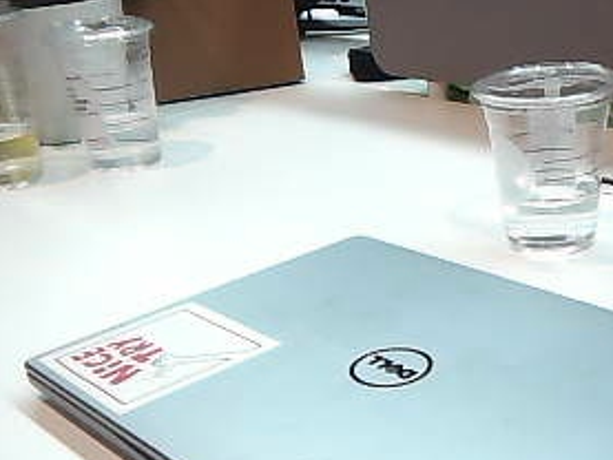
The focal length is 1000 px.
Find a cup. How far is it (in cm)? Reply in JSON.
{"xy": [545, 109], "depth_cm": 59.6}
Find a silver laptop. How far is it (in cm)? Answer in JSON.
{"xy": [456, 445], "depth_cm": 41.3}
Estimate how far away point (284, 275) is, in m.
0.595
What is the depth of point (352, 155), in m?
0.900
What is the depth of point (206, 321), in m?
0.544
